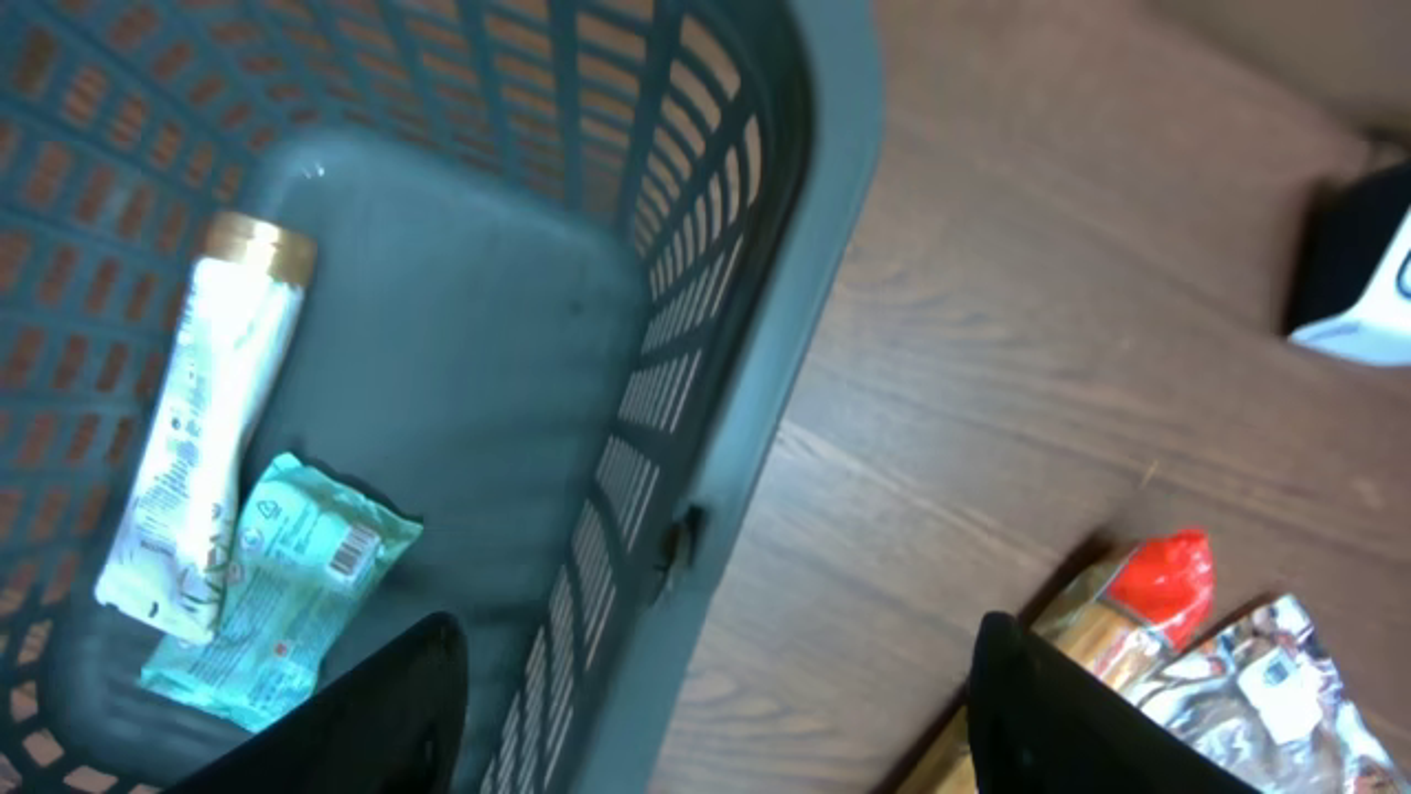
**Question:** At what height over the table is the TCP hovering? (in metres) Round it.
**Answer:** The tips are 0.35 metres up.

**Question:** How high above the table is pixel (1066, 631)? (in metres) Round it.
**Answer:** It's 0.03 metres up.

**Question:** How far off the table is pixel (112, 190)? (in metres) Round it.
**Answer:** Its height is 0.11 metres.

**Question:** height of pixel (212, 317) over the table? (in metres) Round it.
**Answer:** It's 0.08 metres up.

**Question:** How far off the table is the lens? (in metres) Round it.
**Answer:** It's 0.45 metres up.

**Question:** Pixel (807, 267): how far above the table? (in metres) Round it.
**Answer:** It's 0.28 metres up.

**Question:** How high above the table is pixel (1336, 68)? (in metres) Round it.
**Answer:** Its height is 0.02 metres.

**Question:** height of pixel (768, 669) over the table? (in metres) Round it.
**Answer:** It's 0.00 metres up.

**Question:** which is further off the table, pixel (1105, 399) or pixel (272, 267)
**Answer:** It's pixel (272, 267).

